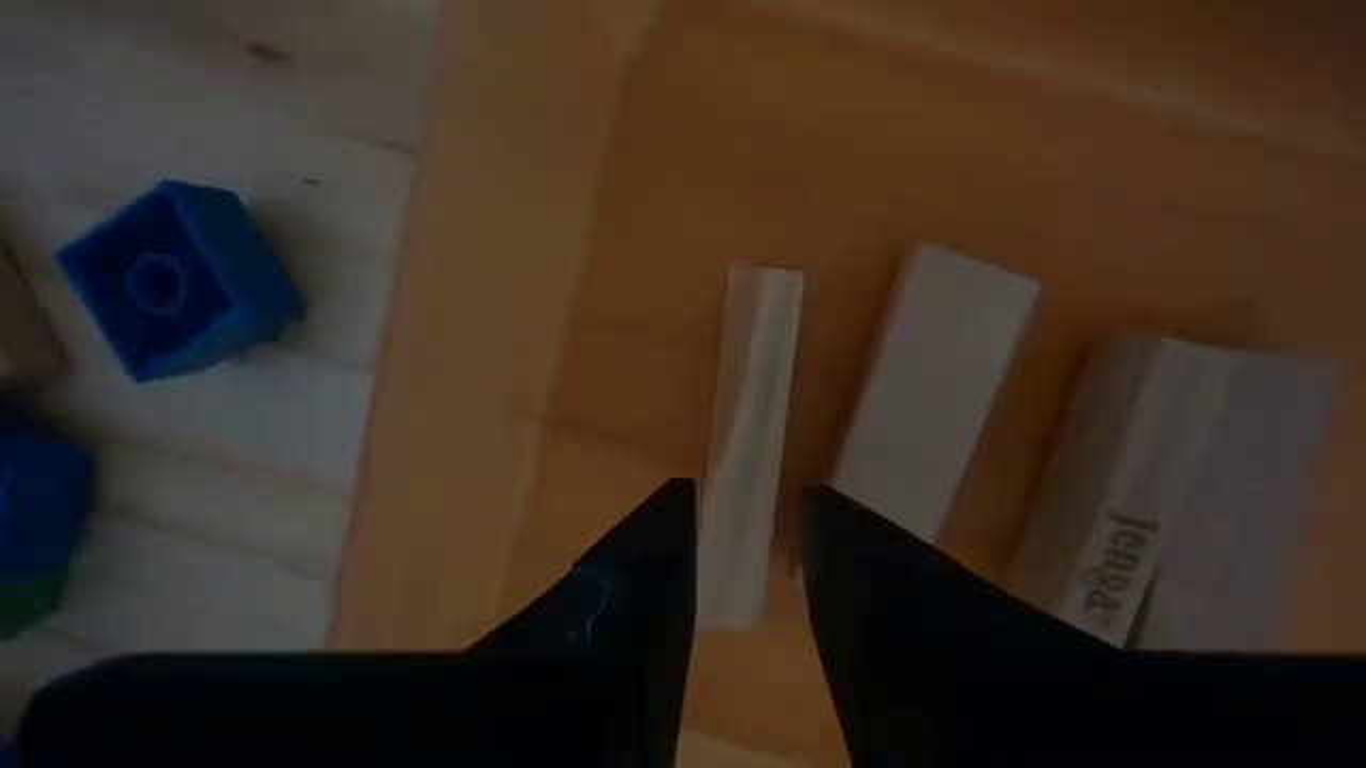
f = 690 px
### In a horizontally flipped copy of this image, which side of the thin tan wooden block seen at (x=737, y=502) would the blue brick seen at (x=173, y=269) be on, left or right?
right

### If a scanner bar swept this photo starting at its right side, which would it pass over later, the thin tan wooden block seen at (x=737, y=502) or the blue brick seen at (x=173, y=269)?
the blue brick

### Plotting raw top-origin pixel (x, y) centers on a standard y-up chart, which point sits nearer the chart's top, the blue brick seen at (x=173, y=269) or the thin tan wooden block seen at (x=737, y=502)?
the thin tan wooden block

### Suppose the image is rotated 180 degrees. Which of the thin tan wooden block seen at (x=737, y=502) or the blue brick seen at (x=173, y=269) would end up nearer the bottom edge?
the blue brick

